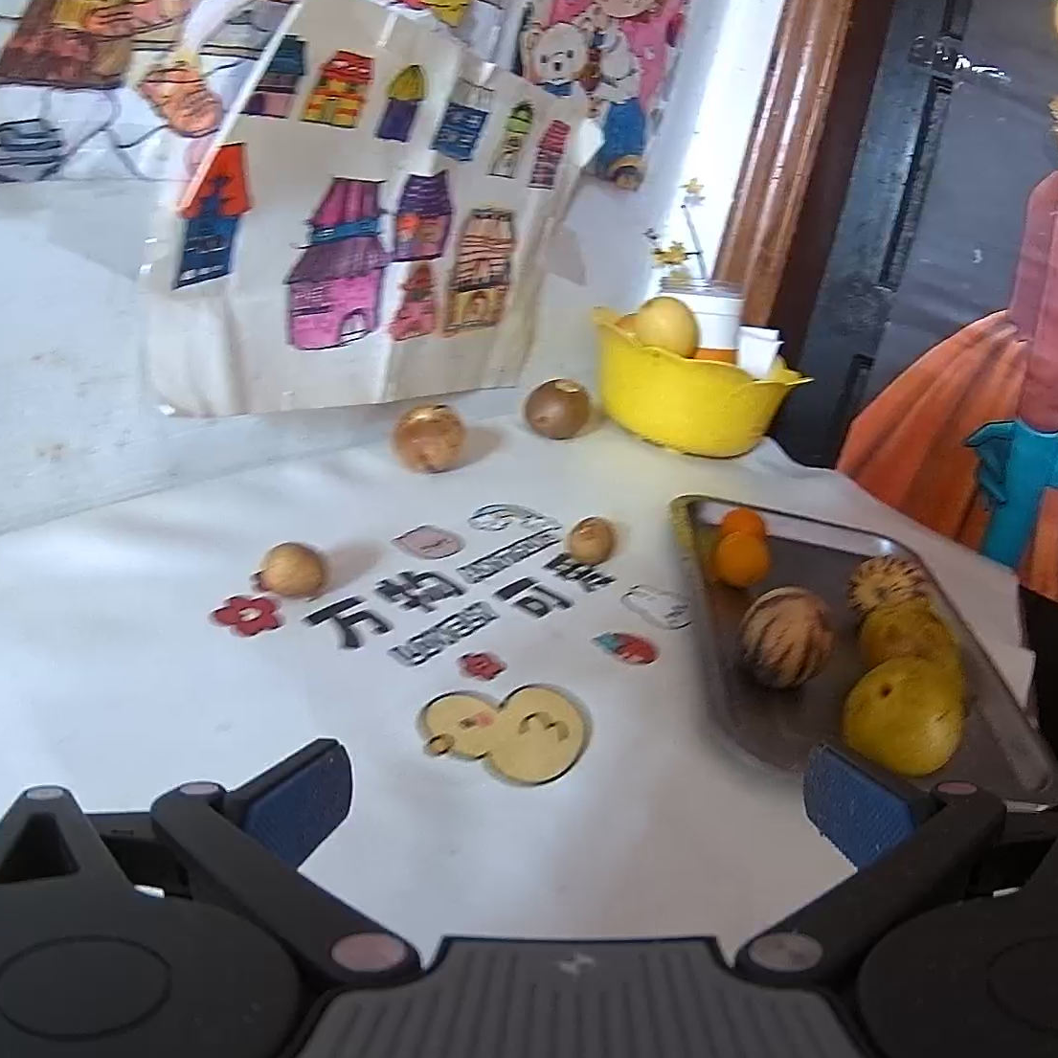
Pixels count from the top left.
Let me know whether the brown round fruit at <557, 409> exceeds 9 centimeters in width. Yes or no?
no

Need the farther of the metal tray and the yellow bowl from the camera.
the yellow bowl

